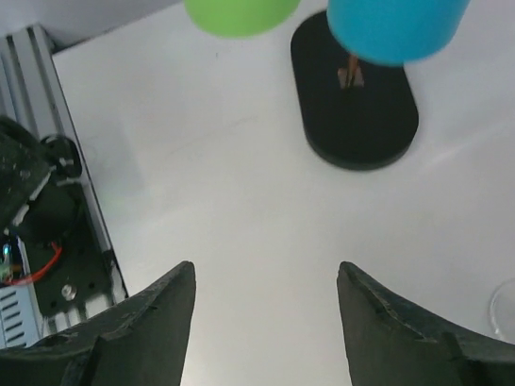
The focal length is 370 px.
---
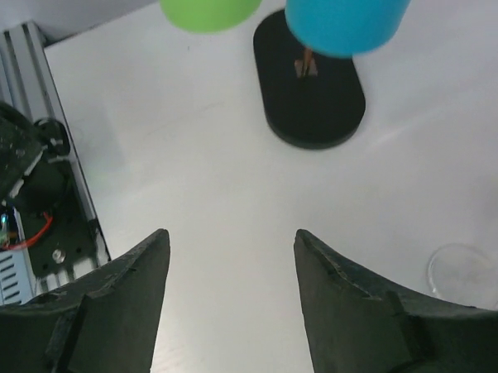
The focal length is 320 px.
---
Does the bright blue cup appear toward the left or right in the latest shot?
right
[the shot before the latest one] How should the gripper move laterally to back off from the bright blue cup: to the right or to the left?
left
